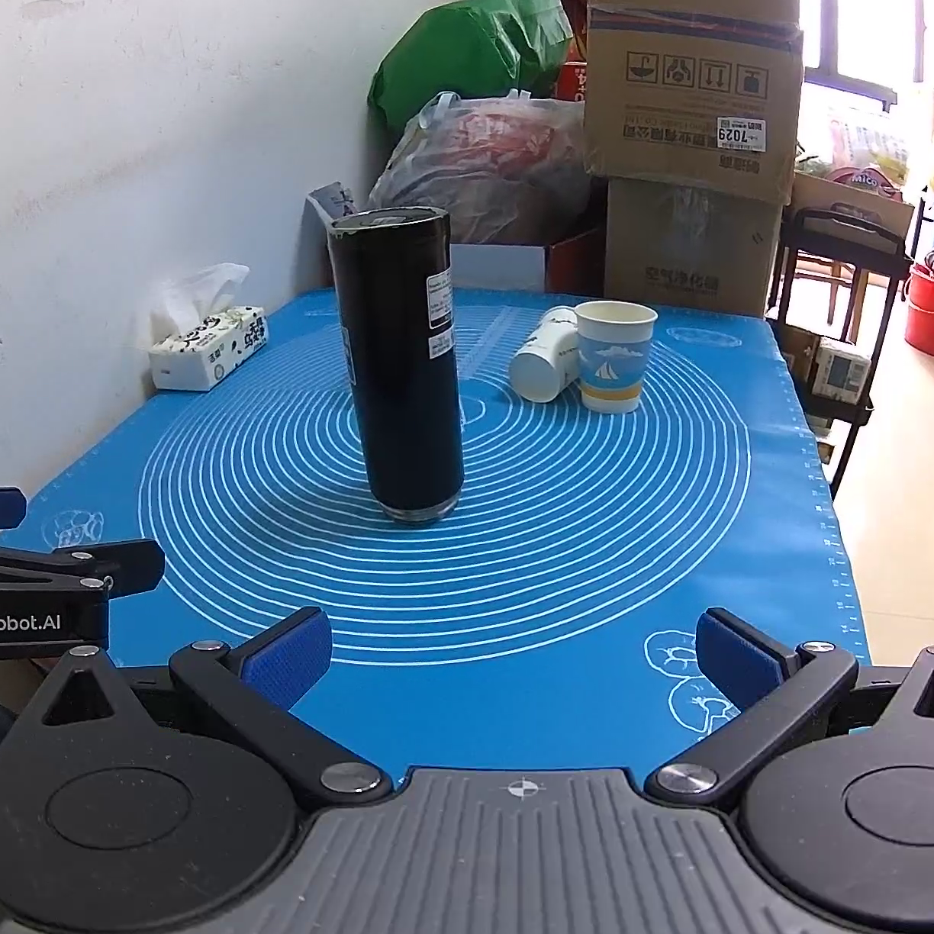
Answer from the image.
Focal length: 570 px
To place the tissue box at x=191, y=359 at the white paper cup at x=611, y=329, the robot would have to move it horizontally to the right in the image.
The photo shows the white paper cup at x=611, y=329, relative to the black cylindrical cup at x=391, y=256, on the right.
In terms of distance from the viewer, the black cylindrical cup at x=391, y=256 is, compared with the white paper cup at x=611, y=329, closer.
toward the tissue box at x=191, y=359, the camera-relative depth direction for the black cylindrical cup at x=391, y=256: farther
